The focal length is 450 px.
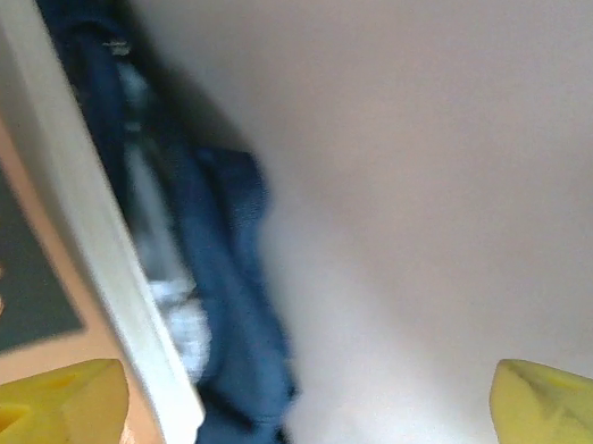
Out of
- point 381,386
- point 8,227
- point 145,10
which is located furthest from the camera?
point 145,10

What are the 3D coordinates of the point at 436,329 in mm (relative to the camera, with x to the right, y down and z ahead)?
(53, 41, 169)

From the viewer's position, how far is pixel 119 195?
233 mm

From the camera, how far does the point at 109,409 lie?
0.088 m

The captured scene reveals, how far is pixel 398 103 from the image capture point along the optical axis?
159 millimetres

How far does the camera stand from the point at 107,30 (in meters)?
0.262

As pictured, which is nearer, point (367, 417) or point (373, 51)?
point (373, 51)

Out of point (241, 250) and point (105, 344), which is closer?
point (105, 344)

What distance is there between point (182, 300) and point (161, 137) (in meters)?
0.088

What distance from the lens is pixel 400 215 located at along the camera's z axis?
170mm

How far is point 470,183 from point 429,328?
0.061m

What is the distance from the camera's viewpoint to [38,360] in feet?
0.460

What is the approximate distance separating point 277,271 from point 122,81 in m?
0.138

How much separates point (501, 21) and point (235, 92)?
154 millimetres

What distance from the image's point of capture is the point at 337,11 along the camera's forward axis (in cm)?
17.2

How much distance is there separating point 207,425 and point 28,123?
0.195 m

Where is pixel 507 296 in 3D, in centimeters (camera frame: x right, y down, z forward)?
(6.8, 2.4, 14.1)

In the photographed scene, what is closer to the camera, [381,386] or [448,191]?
[448,191]

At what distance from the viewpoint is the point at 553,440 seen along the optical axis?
0.072m

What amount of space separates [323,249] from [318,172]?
1.49 inches

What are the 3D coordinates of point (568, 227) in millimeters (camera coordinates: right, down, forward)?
(75, 2, 121)

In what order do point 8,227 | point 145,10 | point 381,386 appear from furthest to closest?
point 145,10 > point 381,386 > point 8,227

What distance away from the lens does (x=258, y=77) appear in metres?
0.226
